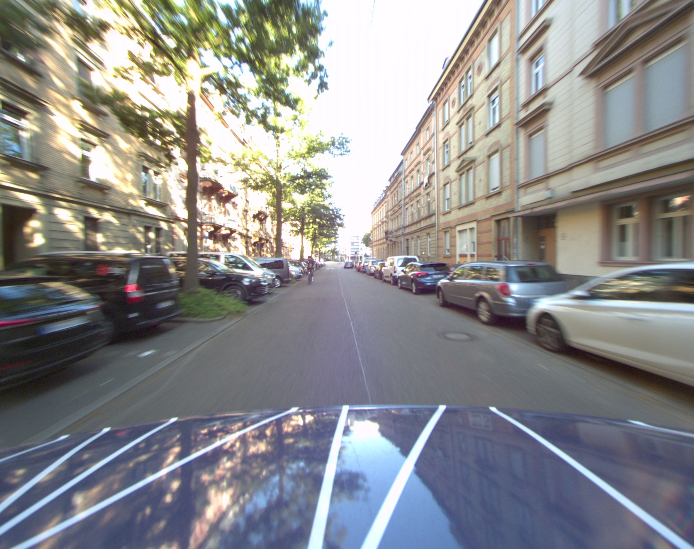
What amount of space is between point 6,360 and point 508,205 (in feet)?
55.5

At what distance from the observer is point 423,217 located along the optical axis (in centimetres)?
2725

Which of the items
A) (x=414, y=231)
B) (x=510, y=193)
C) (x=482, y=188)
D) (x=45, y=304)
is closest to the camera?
(x=45, y=304)

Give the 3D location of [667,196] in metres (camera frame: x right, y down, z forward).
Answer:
(8.51, -2.08, 7.53)

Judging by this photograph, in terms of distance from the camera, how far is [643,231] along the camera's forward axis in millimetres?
8161

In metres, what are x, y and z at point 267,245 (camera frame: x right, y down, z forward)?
(-12.87, -4.82, 46.30)

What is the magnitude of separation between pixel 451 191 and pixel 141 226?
20.6 metres

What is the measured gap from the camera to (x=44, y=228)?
428 inches

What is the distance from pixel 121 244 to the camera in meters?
14.8

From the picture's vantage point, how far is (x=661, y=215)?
8.00m

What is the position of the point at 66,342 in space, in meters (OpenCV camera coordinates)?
(-3.41, 0.81, 3.50)

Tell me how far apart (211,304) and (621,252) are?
12942 mm

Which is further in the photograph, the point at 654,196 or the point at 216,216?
the point at 216,216

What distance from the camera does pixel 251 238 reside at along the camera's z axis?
36873 mm

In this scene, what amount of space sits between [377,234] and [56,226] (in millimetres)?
53987

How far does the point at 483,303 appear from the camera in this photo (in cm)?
661

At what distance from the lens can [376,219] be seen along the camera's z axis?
61.5 metres

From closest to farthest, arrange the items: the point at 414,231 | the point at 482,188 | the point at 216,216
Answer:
1. the point at 482,188
2. the point at 216,216
3. the point at 414,231

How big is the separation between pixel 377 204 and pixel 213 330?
5737 cm

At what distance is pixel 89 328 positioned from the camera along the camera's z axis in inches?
153

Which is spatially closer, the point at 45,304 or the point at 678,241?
the point at 45,304

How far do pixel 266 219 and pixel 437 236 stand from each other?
28.0 meters

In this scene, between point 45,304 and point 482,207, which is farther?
point 482,207
